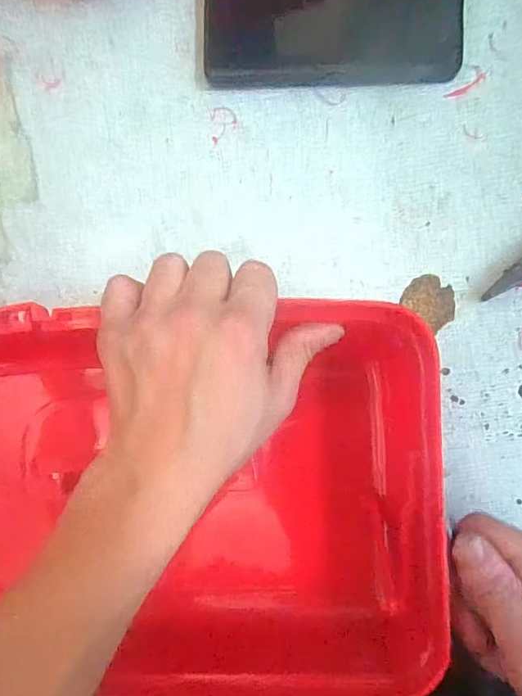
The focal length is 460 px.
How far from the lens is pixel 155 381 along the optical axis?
205 millimetres

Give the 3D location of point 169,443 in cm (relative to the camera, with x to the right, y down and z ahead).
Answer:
(-4.0, 4.3, 20.1)

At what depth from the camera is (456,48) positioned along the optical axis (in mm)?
311

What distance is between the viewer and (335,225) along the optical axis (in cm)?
31.6

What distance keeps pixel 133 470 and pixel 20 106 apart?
290 millimetres

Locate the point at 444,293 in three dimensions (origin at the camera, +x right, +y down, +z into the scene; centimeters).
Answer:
(12.1, -3.5, 30.2)

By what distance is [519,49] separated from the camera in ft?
1.033

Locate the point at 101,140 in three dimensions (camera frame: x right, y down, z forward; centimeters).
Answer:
(-11.2, -14.4, 34.0)

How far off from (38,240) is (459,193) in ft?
0.950

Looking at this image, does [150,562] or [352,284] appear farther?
[352,284]

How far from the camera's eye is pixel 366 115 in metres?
0.320

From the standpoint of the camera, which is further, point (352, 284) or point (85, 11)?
point (85, 11)

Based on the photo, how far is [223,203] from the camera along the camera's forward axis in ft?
1.064

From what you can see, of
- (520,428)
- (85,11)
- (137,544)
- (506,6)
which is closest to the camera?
(137,544)

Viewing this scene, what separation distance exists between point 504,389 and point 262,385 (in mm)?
176

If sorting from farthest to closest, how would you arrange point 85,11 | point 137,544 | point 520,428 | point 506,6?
point 85,11
point 506,6
point 520,428
point 137,544

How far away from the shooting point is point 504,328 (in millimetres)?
294

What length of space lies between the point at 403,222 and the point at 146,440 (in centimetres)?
21.9

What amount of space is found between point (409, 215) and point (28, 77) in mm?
285

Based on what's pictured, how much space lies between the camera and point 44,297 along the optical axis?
0.331m

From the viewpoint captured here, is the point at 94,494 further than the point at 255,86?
No

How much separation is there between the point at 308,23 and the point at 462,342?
0.785 feet

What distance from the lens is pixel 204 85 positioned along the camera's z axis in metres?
0.332
